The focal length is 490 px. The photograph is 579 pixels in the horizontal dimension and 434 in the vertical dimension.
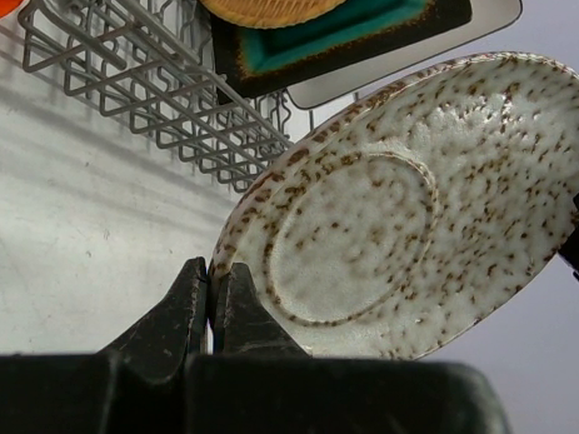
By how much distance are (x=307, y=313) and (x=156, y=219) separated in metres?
0.206

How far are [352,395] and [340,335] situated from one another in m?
0.154

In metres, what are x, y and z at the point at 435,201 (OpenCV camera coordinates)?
(0.051, -0.005, 0.179)

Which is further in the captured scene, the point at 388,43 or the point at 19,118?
the point at 388,43

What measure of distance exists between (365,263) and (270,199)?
0.184 ft

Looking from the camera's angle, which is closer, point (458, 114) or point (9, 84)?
point (458, 114)

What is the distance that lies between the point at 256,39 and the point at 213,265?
34.0 cm

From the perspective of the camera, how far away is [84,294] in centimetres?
27.4

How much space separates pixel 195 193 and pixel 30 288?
17.7 cm

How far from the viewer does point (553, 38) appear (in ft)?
2.902

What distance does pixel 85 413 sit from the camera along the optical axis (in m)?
0.033

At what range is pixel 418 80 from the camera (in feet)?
0.468

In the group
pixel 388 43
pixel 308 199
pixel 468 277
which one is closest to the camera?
pixel 308 199

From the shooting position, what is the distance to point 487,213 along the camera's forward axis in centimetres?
19.7

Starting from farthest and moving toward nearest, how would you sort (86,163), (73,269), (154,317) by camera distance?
1. (86,163)
2. (73,269)
3. (154,317)

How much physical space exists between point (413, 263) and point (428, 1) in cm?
26.4

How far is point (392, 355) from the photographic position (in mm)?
194

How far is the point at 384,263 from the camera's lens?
180mm

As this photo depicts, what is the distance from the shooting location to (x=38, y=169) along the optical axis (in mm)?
257

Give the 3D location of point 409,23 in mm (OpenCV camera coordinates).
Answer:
(89, -146, 378)

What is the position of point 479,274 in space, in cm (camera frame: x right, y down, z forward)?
(7.8, 2.4, 21.1)

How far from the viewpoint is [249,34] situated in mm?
429

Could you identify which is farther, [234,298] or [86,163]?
[86,163]
